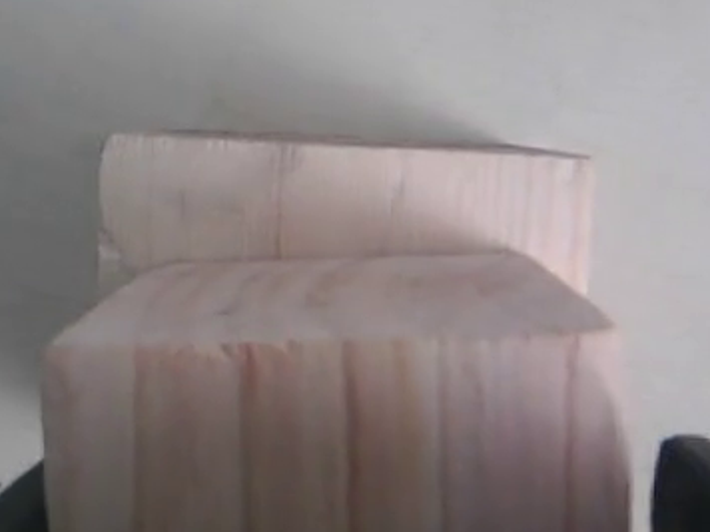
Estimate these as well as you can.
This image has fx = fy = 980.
Along the camera's viewing axis, the point at column 18, row 32 is 8.9 inches out.
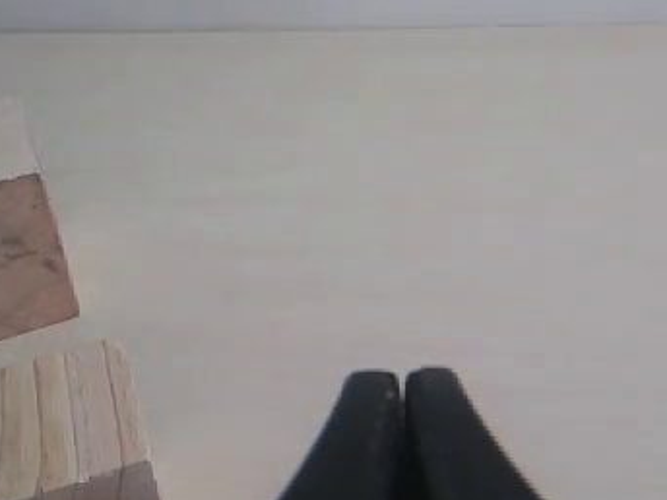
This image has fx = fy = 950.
Along the camera's viewing axis, the point at column 433, row 421 is 4.0 inches out.
